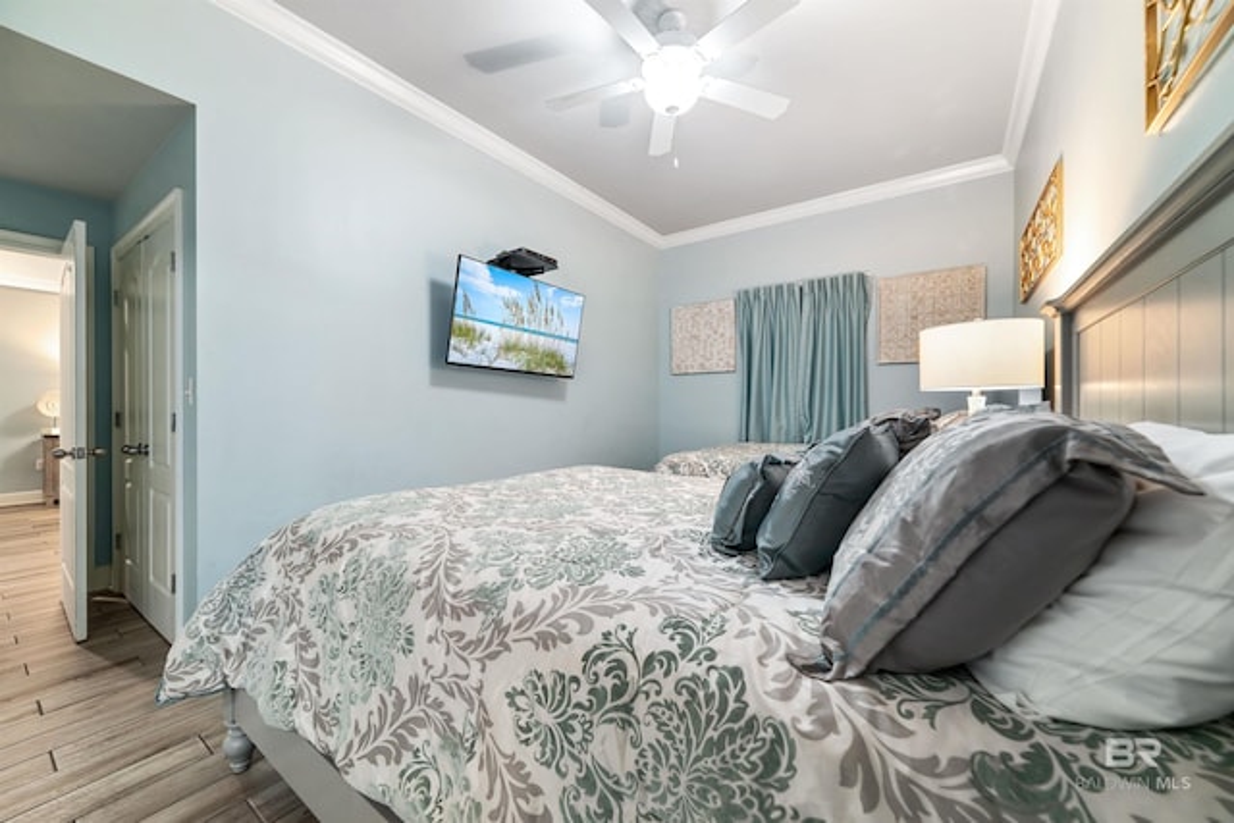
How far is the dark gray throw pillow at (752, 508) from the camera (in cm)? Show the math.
Endpoints: (770, 454), (721, 552)
Actual size ≈ 26.2 cm
Size in pixels = √((770 − 721)² + (552 − 454)²) = 110 px
Focal length ≈ 490 px
Distance = focal length × actual size / size in pixels = 490 × 26.2 / 110 = 116.7 cm
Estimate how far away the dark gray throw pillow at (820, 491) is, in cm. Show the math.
Endpoints: (872, 422), (770, 579)
Actual size ≈ 37.2 cm
Size in pixels = √((872 − 770)² + (579 − 422)²) = 187 px
Distance = focal length × actual size / size in pixels = 490 × 37.2 / 187 = 97.5 cm
